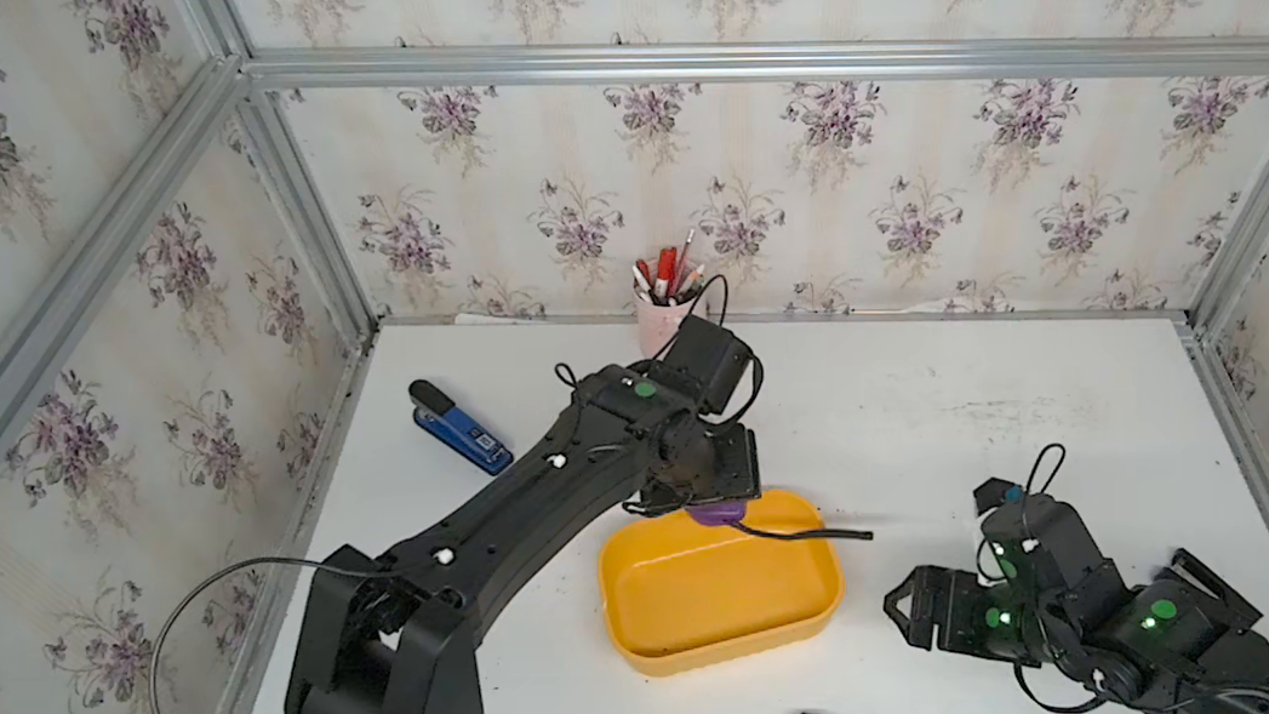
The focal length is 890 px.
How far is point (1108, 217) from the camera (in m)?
1.169
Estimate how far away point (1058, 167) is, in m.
1.106
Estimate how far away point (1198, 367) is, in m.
1.210
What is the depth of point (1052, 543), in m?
0.602
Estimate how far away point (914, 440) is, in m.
1.112
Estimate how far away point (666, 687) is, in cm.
89.6
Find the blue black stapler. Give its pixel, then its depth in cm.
(435, 412), 106.8 cm
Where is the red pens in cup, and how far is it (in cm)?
(670, 283), 114.0 cm
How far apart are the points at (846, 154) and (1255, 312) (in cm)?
59.8
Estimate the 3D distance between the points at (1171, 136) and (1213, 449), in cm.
38.9
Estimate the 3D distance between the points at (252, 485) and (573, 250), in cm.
48.0
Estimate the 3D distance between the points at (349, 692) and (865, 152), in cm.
84.1
